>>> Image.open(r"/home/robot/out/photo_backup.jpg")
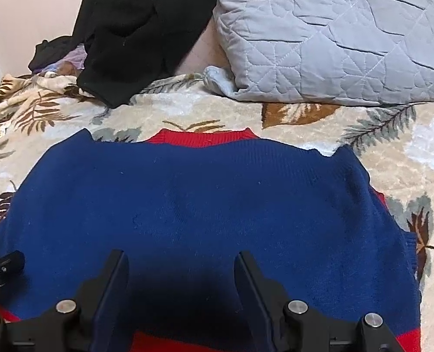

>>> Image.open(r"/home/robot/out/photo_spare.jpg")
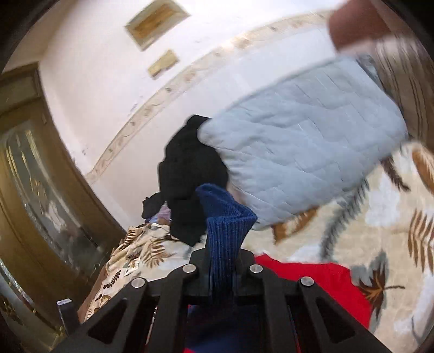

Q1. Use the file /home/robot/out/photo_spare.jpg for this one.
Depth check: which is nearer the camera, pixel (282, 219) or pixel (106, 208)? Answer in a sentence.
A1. Pixel (282, 219) is closer to the camera.

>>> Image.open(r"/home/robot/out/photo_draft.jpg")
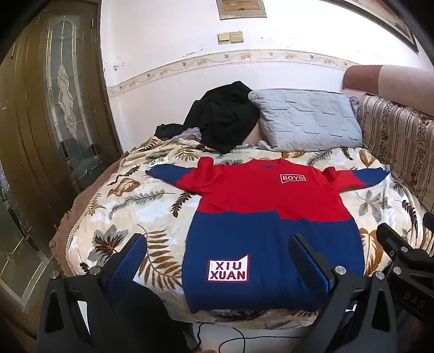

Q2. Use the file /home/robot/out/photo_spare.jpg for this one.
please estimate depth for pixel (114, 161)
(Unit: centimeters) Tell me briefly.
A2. 98.0cm.

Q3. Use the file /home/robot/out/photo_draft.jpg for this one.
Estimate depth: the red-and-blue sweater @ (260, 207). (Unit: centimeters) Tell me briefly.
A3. 40.6cm.

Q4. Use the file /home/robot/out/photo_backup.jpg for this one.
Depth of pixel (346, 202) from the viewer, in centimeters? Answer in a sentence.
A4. The camera is 21.5cm from pixel (346, 202).

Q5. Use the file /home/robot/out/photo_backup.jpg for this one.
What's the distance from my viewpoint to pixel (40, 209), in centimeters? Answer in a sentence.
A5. It's roughly 23.1cm from the lens.

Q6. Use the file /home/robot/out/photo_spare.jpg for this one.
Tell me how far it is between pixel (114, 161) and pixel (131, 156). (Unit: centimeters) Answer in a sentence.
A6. The distance is about 17.8cm.

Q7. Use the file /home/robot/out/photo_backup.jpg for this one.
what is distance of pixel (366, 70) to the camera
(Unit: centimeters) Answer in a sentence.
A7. It's 32.6cm away.

